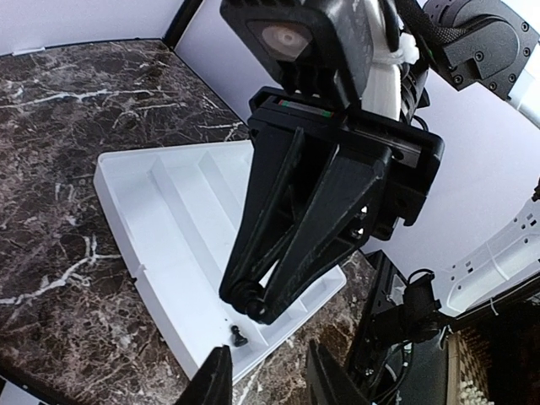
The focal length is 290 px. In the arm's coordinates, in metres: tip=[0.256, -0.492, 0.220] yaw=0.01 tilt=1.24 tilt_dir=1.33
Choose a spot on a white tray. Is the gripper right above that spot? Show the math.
White tray: pixel (171, 200)
Spot straight below the gripper: (139, 385)
Error right in the picture ≈ -0.011 m (as if seen from straight overhead; perspective puts the point's pixel right of the landing spot)
Error up in the picture ≈ 0.211 m
Picture right, in the arm's axes = (cos(yaw), sin(yaw)) = (cos(0.01), sin(0.01)) = (1.000, 0.010)
Picture up, in the arm's axes = (-sin(yaw), cos(yaw)) = (-0.010, 1.000)
Move = error right × picture right + error up × picture up = -0.011 × (1.000, 0.010) + 0.211 × (-0.010, 1.000) = (-0.013, 0.211) m
New position = tip + move = (0.256, -0.492) + (-0.013, 0.211) = (0.243, -0.281) m
Length of the move = √((-0.013)² + 0.211²) = 0.211 m
Lined up (within 0.02 m)? 0.211 ≥ 0.02, so no
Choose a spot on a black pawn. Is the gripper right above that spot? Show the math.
Black pawn: pixel (240, 341)
Spot straight below the gripper: (139, 385)
Error right in the picture ≈ 0.100 m
Error up in the picture ≈ 0.066 m
Picture right, in the arm's axes = (cos(yaw), sin(yaw)) = (cos(0.01), sin(0.01)) = (1.000, 0.010)
Picture up, in the arm's axes = (-sin(yaw), cos(yaw)) = (-0.010, 1.000)
Move = error right × picture right + error up × picture up = 0.100 × (1.000, 0.010) + 0.066 × (-0.010, 1.000) = (0.099, 0.067) m
New position = tip + move = (0.256, -0.492) + (0.099, 0.067) = (0.355, -0.425) m
Length of the move = √(0.099² + 0.067²) = 0.120 m
Lined up (within 0.02 m)? 0.120 ≥ 0.02, so no
